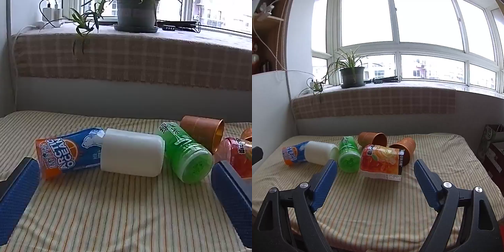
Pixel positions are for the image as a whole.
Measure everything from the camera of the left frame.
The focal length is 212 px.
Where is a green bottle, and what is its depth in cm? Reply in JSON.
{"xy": [186, 154], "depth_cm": 30.7}
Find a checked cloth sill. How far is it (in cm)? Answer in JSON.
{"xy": [153, 59], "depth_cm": 56.5}
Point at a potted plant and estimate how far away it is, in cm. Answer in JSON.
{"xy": [136, 11], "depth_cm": 60.4}
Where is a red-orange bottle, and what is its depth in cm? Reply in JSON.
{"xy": [251, 156], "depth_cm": 27.0}
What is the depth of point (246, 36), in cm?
121.7
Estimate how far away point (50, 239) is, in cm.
21.5
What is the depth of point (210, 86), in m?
0.583
